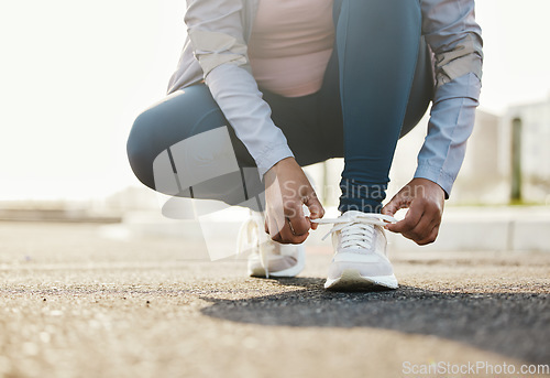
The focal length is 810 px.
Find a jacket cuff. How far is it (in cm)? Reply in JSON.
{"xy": [272, 157], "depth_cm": 113.3}
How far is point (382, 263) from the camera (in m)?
1.126
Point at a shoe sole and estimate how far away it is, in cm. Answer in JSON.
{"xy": [360, 282], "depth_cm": 110.5}
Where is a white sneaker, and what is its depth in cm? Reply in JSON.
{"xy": [360, 252], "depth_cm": 111.9}
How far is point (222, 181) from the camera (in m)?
1.362
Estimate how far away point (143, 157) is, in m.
1.311
